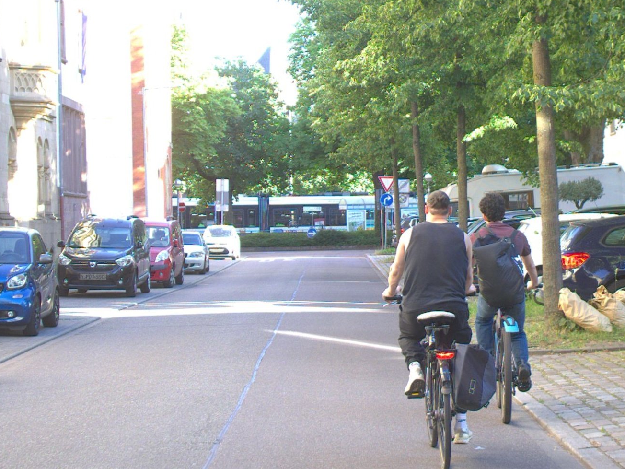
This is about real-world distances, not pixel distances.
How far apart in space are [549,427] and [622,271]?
8.79 meters

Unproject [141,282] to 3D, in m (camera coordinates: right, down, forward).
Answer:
(-3.72, 1.02, 35.69)

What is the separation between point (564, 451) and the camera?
1159cm

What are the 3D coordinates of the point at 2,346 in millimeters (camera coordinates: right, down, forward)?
(-4197, 1507, 22306)

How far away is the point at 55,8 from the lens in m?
40.5

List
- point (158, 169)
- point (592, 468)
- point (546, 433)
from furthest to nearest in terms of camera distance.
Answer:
1. point (158, 169)
2. point (546, 433)
3. point (592, 468)

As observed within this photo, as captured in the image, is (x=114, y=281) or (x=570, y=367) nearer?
(x=570, y=367)

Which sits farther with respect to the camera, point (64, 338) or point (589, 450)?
point (64, 338)

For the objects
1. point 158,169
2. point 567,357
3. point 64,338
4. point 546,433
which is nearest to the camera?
point 546,433

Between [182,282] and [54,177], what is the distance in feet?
18.0

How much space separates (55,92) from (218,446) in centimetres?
2972

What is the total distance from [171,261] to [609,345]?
24704mm

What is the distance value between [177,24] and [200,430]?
6487 cm

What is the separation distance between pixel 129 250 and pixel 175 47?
134 feet

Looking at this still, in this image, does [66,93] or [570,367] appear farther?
[66,93]

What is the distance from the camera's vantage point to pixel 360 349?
2074 centimetres

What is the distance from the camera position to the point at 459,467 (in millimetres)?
10064

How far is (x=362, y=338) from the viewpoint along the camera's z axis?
22531 millimetres

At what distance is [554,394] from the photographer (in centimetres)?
1497

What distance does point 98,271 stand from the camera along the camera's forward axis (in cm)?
3567

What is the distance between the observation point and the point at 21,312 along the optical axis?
23.1 m

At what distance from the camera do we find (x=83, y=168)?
50.2 metres

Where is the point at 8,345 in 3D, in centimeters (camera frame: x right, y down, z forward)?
(-417, 150, 2261)
